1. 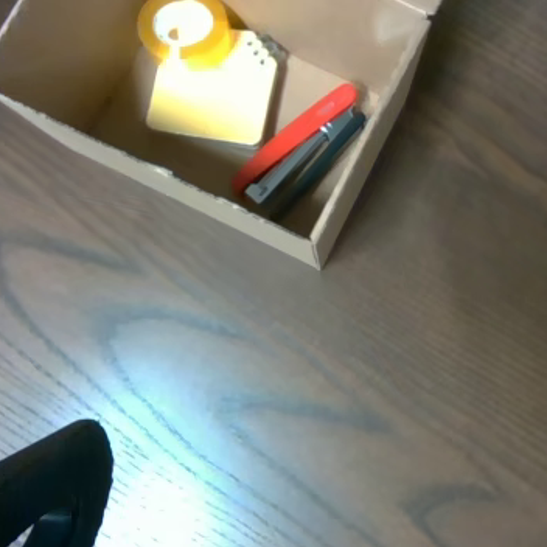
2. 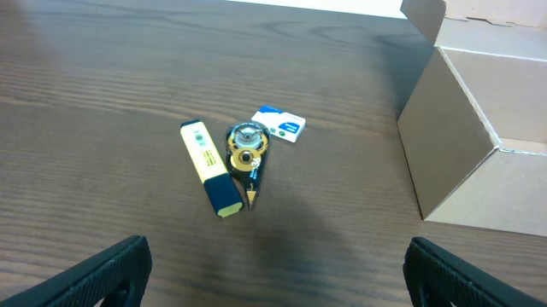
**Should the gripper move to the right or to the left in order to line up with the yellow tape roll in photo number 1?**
left

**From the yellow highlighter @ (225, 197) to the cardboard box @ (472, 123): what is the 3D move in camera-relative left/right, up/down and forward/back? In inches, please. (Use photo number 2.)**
right by 7.4, up by 2.3 and back by 1.3

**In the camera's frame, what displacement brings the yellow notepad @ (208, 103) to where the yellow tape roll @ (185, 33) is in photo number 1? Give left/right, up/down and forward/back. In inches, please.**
left by 0.6, up by 1.8 and back by 0.1

